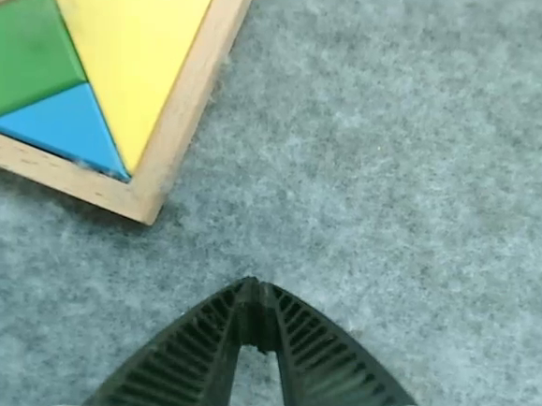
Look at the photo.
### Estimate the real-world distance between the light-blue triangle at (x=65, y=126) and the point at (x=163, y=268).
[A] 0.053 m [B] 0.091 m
A

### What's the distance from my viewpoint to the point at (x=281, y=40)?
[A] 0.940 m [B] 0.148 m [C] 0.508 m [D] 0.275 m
B

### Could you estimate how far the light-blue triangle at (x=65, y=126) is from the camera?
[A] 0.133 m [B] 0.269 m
A

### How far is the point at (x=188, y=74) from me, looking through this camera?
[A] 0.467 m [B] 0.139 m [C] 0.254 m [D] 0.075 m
B

